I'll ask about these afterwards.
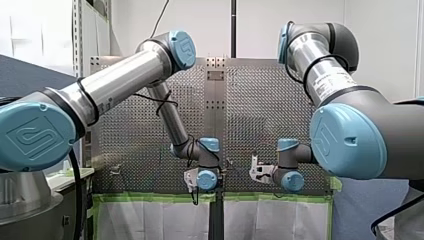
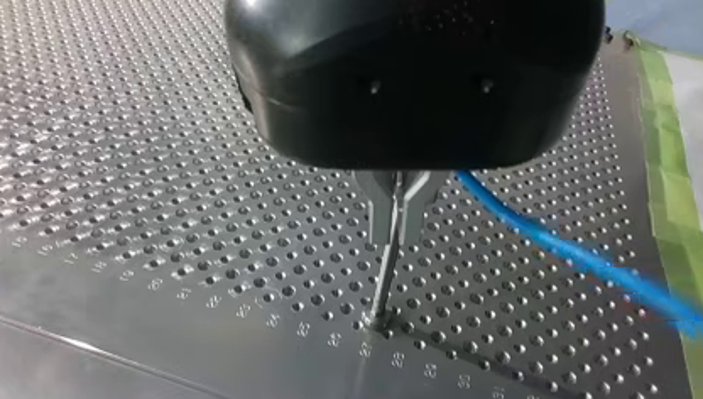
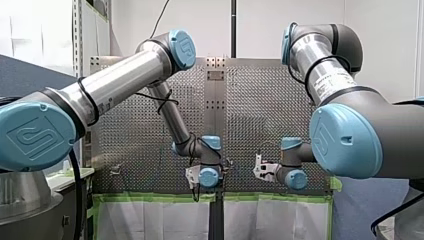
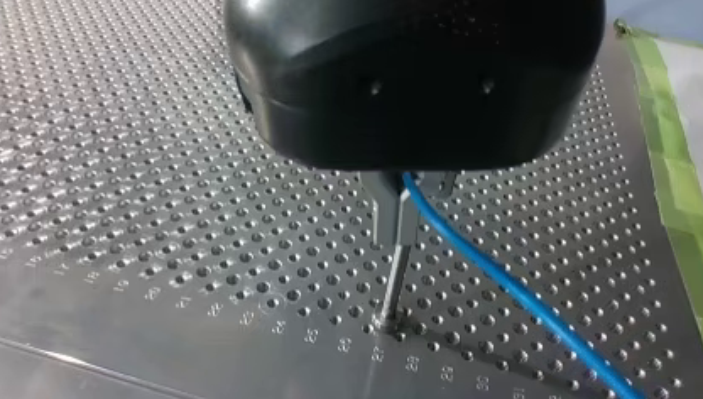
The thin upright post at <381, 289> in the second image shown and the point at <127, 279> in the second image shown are 162 mm apart.
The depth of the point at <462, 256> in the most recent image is 358 mm.
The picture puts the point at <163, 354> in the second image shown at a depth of 290 mm.
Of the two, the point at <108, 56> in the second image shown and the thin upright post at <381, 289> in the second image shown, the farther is the point at <108, 56> in the second image shown.
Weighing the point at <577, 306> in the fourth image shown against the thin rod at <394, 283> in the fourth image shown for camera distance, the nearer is the thin rod at <394, 283> in the fourth image shown.
